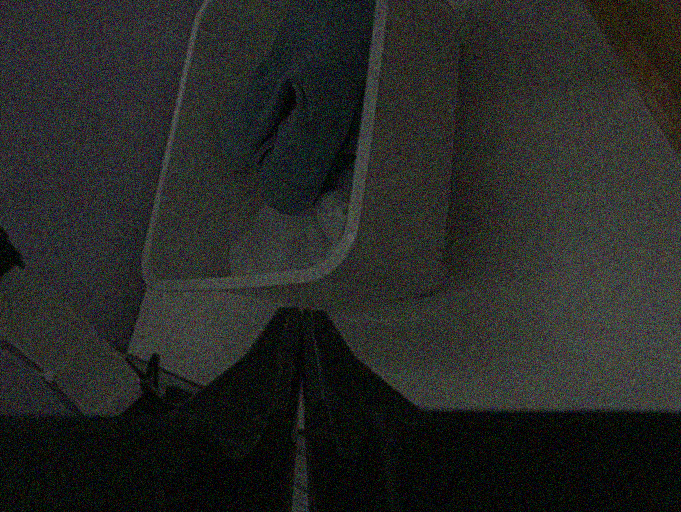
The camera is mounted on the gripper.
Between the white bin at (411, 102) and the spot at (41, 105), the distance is 57.7 centimeters.
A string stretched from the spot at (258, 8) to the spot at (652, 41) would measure 39.0 centimeters.
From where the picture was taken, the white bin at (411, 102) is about 48.4 centimeters away.
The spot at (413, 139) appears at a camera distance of 48.2 centimeters.
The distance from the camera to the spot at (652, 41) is 47.9 centimeters.
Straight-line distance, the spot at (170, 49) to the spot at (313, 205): 54.0 centimeters.
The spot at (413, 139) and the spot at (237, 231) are 25.6 centimeters apart.
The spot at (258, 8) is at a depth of 64.6 centimeters.
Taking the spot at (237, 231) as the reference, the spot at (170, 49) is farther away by 28.6 centimeters.
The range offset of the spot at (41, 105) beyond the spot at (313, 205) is 23.7 centimeters.
